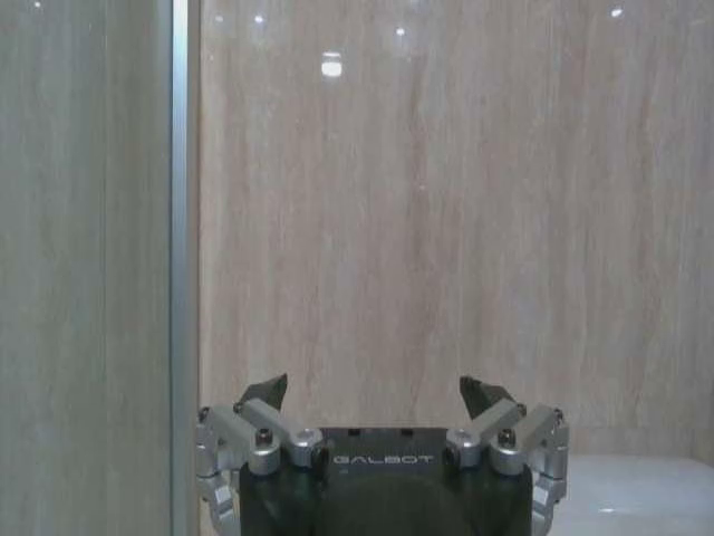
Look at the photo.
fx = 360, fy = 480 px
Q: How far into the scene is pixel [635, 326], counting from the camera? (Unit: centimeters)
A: ~57.8 cm.
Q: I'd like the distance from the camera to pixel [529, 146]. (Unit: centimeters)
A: ~59.1 cm.
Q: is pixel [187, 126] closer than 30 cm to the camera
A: No.
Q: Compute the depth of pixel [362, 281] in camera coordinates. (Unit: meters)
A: ~0.569 m.
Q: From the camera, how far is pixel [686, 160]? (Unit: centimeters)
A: ~59.0 cm.
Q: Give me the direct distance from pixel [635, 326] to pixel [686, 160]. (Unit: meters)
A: ~0.226 m.
